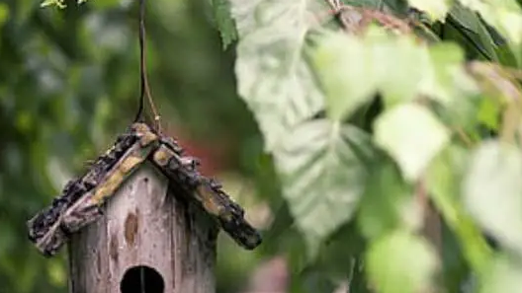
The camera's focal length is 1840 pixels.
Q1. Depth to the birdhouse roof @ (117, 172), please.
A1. 116.9 centimeters

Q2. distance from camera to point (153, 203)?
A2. 118.7 centimeters

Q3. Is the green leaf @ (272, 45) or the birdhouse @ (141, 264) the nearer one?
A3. the green leaf

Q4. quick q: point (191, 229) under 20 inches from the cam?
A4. nope

